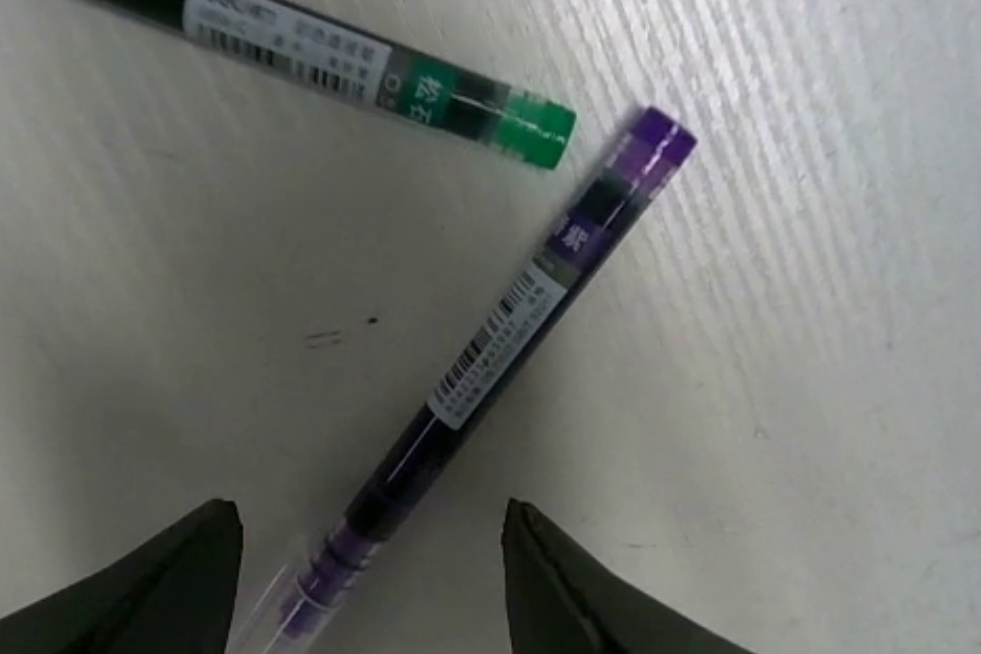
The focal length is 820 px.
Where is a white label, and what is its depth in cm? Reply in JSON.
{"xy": [244, 24], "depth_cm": 12.0}
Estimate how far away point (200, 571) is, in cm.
12.1
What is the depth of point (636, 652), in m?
0.08
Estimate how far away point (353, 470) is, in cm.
15.2
